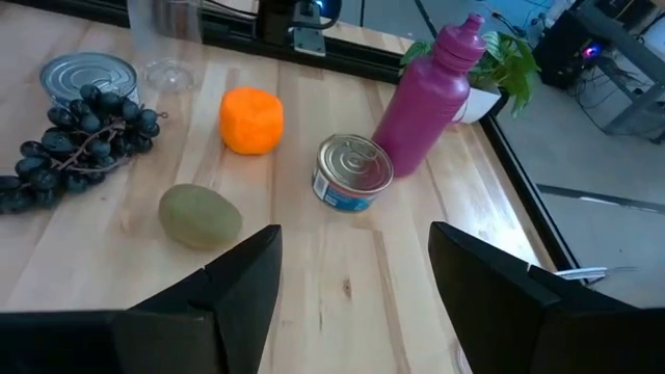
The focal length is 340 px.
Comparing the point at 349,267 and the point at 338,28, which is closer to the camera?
the point at 349,267

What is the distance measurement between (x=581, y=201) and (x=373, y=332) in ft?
7.441

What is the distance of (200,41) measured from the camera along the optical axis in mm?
410

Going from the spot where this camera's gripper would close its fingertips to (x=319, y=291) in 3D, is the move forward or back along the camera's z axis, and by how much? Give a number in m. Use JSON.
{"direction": "forward", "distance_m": 0.200}

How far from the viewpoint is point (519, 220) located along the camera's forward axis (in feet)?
1.474

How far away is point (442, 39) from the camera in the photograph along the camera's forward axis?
322 mm

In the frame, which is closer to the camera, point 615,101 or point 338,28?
point 338,28

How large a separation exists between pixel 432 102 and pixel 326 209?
15.7 cm

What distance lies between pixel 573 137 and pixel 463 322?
3022 millimetres

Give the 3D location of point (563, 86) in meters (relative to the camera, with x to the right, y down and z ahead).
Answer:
(2.095, -0.871, 3.013)

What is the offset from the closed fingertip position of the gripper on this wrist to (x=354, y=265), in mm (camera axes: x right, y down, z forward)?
(13, 63, 228)

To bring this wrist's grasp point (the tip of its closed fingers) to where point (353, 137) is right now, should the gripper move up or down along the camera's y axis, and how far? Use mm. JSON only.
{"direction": "up", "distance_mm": 72}

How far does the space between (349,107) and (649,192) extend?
2.816 metres

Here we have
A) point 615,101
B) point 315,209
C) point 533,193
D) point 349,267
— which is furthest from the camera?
point 615,101

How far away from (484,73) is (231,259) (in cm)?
50.2

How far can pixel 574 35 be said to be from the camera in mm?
2797

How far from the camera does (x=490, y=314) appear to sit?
7.4cm

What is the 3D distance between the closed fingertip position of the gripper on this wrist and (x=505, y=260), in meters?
0.043

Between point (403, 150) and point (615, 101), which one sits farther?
point (615, 101)

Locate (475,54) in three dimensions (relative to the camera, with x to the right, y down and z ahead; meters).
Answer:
(0.135, -0.121, 0.314)

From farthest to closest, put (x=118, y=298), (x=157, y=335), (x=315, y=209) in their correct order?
(x=315, y=209)
(x=118, y=298)
(x=157, y=335)

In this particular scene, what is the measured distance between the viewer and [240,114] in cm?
35.0

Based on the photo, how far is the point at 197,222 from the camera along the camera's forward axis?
0.911 ft

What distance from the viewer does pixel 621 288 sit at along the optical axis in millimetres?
1649

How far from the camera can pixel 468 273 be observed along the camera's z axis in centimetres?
8.2

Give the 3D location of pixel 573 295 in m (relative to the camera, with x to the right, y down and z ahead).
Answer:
(0.045, 0.021, 0.062)

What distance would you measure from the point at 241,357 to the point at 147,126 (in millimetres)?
323
